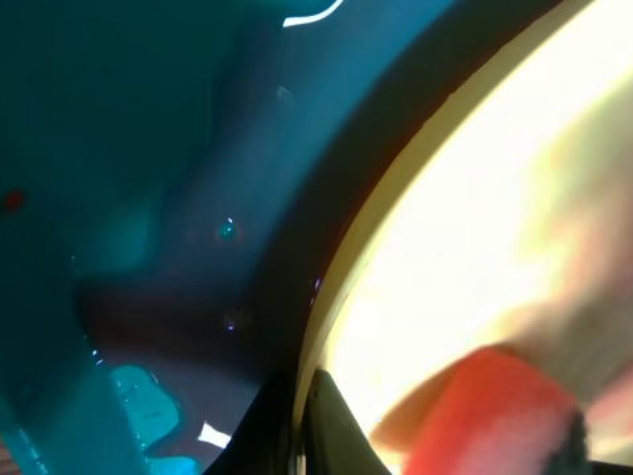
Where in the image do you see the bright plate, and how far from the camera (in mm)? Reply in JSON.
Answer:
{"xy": [509, 226], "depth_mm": 91}

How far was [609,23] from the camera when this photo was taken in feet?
0.240

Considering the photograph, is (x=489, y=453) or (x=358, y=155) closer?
(x=358, y=155)

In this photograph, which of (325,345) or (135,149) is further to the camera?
(325,345)

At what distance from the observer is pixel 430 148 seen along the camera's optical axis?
0.077 meters

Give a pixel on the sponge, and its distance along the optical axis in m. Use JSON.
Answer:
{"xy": [488, 409], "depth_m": 0.100}

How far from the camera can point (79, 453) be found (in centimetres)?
8.4

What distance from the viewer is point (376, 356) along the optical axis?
0.331 ft

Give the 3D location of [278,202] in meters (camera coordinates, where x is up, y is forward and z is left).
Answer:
(0.006, 0.076, 0.007)

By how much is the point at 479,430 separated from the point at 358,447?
5.0cm

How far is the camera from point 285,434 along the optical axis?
0.070 m

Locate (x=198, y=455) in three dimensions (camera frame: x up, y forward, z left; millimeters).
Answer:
(-55, 105, 30)

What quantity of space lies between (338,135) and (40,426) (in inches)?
2.95

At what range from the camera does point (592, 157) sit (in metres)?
0.087

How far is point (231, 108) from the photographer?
0.215 feet

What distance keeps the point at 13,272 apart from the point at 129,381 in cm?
3.4

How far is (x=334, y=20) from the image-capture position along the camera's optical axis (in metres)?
0.063
